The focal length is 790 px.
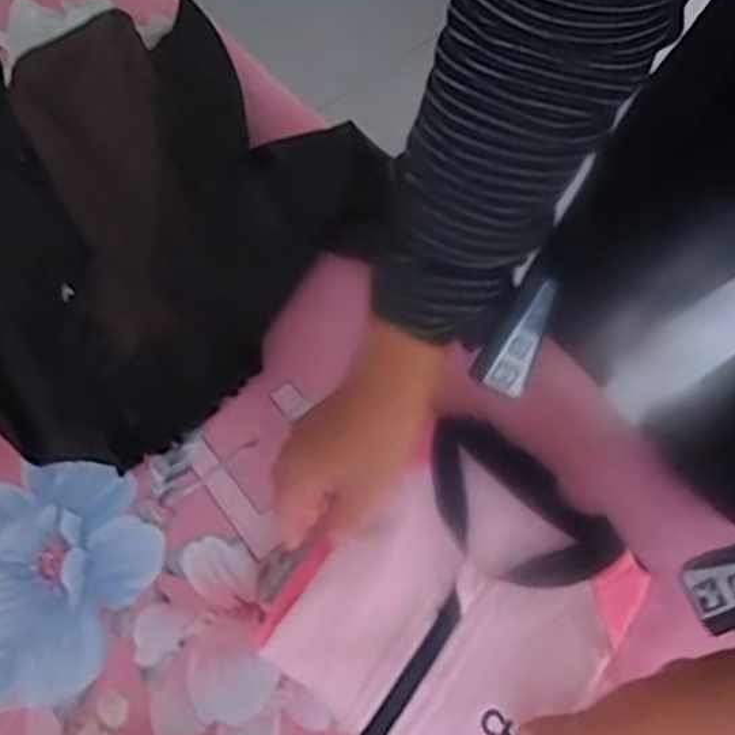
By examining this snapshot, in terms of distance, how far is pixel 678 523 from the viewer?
0.569m

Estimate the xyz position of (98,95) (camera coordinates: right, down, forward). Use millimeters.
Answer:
(-211, -213, 594)

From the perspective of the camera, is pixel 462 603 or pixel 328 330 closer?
pixel 462 603

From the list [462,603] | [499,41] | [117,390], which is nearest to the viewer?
[499,41]

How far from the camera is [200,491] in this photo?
580mm

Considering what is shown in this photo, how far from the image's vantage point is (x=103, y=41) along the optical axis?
1.970 feet

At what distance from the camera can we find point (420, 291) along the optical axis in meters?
0.399

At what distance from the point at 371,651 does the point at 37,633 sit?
0.219m

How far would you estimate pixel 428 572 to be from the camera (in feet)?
1.718

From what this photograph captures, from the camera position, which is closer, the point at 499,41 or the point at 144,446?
the point at 499,41

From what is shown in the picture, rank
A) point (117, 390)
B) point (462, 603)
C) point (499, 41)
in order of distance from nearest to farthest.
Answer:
point (499, 41) < point (462, 603) < point (117, 390)

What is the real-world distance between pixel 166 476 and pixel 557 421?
284mm

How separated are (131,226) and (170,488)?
19.4 cm

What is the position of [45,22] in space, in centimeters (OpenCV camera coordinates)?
(-24.7, -26.3, 57.1)

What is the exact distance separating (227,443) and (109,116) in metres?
0.268

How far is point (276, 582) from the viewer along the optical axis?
55.4cm

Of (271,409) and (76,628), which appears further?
(271,409)

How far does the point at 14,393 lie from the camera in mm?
552

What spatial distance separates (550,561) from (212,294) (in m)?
0.302

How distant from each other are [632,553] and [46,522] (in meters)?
0.394

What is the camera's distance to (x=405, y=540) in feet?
1.720

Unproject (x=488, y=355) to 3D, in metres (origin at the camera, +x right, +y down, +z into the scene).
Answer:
(0.064, -0.008, 0.425)

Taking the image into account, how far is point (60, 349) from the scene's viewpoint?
0.568m
